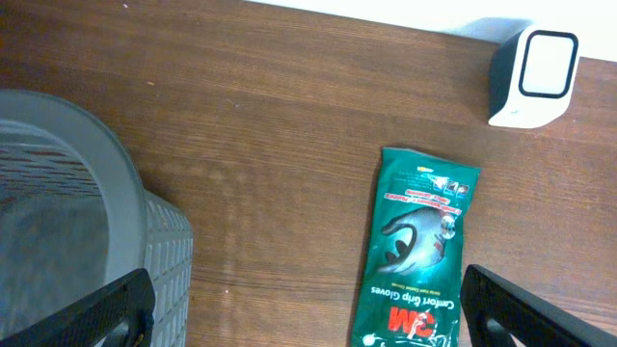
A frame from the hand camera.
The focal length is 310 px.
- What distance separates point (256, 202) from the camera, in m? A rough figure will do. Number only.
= 0.43
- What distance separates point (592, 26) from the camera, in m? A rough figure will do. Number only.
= 0.45
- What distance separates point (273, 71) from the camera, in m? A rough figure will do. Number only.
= 0.47
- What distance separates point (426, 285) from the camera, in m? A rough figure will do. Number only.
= 0.41
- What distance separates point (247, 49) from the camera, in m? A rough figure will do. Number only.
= 0.47
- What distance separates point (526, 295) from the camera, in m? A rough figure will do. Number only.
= 0.07
